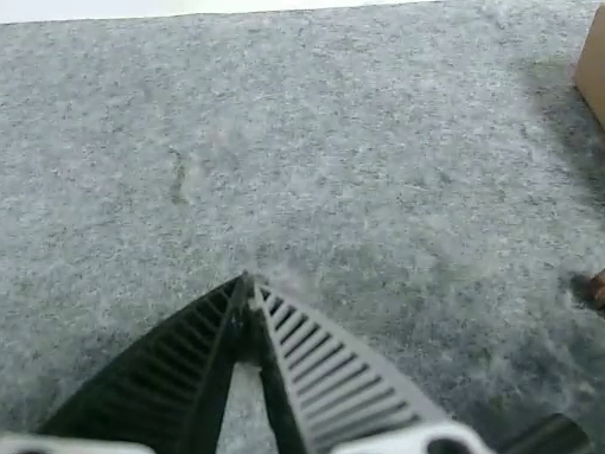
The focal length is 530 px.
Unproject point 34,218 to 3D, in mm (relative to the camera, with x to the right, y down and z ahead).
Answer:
(-146, -5, 288)

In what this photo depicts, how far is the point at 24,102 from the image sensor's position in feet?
1.210

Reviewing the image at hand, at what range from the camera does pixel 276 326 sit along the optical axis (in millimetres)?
112

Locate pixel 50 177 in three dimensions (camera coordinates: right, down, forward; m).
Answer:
(-0.149, -0.029, 0.311)

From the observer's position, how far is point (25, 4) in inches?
17.38

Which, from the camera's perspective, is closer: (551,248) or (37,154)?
(551,248)

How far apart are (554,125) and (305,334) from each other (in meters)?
0.270

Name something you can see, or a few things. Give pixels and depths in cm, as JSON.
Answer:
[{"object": "sleeve", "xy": [548, 442], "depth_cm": 18.3}]

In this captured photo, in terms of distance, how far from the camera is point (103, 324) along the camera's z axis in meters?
0.239

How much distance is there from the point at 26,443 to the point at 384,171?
24.8 centimetres

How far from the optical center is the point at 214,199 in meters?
0.290

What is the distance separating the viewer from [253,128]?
1.094 ft

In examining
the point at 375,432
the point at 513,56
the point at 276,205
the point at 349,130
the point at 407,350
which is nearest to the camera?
the point at 375,432

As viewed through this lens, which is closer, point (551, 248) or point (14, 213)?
point (551, 248)

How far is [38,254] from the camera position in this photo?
270 mm

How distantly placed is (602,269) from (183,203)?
205mm

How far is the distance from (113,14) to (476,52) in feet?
0.979

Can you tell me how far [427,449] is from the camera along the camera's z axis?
77mm
